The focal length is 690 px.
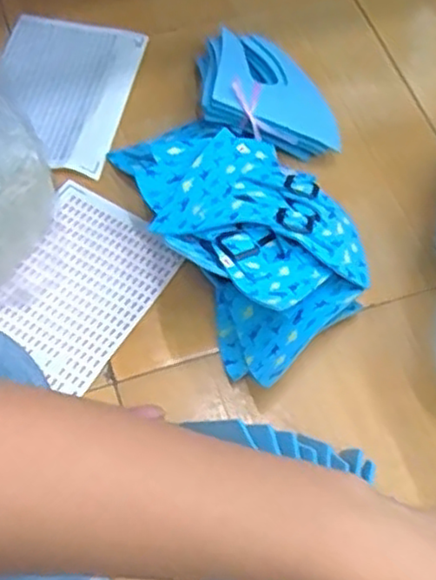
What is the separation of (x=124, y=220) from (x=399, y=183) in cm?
28.3

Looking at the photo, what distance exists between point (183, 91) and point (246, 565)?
24.57 inches

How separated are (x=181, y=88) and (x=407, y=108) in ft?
0.819

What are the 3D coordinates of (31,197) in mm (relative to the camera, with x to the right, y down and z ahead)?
(-166, -82, 633)

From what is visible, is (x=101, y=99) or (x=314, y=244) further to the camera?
(x=101, y=99)

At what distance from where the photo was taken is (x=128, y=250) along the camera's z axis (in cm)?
67.5

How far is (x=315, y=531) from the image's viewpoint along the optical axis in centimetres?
23.9

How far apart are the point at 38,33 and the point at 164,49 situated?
0.451ft

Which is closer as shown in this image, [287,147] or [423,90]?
[287,147]

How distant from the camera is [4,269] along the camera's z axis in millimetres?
631

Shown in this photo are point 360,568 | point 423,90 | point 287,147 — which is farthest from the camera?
point 423,90

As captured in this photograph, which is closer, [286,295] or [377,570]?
[377,570]

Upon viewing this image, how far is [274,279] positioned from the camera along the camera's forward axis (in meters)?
0.568

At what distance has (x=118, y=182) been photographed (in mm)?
723

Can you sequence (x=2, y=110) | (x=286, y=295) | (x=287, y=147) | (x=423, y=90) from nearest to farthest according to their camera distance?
(x=286, y=295)
(x=2, y=110)
(x=287, y=147)
(x=423, y=90)

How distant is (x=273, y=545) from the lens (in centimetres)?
23.4

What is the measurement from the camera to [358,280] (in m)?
0.602

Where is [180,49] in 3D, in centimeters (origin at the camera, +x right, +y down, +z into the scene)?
(-4.2, -26.7, 80.4)

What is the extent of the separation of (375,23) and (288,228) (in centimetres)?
38.5

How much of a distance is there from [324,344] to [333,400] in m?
0.056

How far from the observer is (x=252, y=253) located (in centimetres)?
58.0

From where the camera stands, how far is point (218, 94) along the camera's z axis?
676mm

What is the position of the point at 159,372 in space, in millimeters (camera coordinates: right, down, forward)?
(-52, 73, 609)
